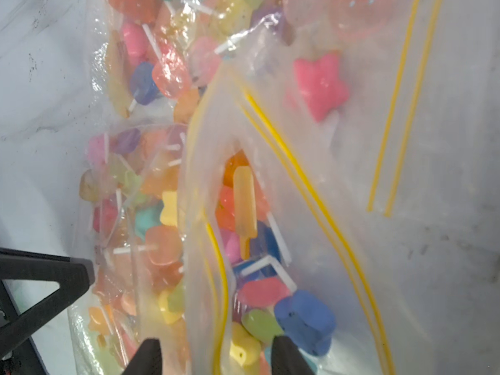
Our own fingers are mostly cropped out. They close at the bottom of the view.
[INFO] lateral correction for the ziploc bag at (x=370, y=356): Right 0.059 metres.
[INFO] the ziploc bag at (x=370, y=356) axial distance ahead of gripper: 0.007 metres.
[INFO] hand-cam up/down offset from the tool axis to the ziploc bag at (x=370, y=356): Down 0.011 metres.
